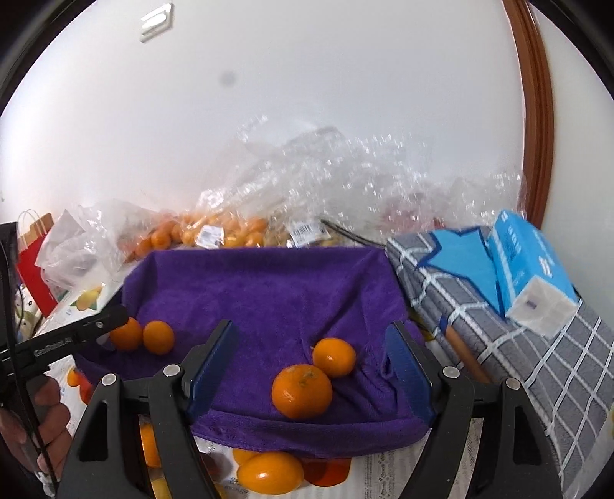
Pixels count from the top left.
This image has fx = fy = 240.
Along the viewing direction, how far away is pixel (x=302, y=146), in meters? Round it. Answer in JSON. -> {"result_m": 0.37}
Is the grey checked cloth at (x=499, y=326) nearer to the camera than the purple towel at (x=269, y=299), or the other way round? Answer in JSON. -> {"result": "grey checked cloth"}
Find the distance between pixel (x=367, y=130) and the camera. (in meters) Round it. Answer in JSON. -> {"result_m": 0.35}
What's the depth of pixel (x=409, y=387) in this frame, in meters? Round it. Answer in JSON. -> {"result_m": 0.08}
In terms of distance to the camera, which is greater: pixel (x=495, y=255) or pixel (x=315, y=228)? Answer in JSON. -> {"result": "pixel (x=315, y=228)"}
